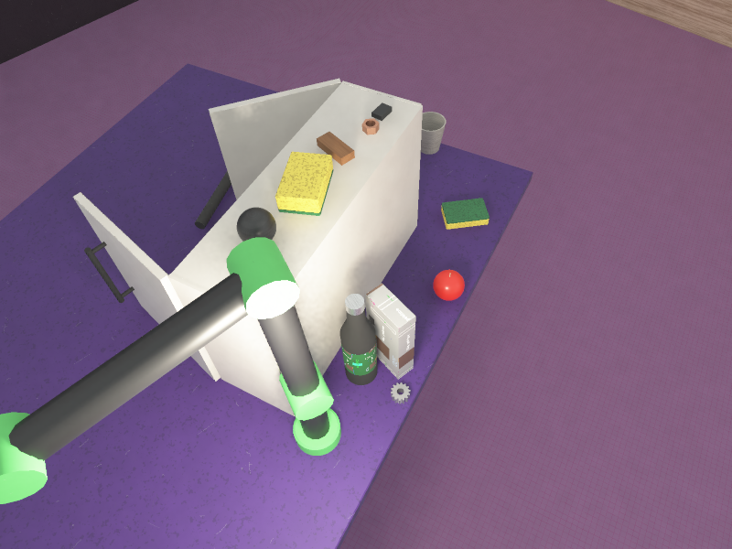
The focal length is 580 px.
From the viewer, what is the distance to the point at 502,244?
8.106ft

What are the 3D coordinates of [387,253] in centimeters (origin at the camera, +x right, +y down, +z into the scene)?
(4.3, -4.1, 117.2)

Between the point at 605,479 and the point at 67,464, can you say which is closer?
the point at 67,464

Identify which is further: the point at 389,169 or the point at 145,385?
the point at 389,169

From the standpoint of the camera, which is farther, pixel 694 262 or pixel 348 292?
pixel 694 262

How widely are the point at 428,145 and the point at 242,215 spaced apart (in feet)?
2.312

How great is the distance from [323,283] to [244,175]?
0.385 metres

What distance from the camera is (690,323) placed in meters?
2.206

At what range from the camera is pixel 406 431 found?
6.550 feet

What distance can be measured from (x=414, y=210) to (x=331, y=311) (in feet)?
1.126

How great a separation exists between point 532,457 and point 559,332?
1.665ft

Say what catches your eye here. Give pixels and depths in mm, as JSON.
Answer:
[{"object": "block", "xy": [335, 148], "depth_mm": 955}, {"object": "ball", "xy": [256, 224], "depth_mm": 814}, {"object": "nut", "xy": [371, 126], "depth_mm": 988}, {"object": "sponge", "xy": [305, 183], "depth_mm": 883}]

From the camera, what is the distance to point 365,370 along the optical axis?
1024 mm

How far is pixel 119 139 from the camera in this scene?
4.969 feet

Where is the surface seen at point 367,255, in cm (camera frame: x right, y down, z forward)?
(0.3, -3.4, 106.4)

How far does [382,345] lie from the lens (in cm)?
104.1

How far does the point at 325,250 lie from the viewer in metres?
0.879

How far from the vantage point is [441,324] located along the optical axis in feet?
3.740
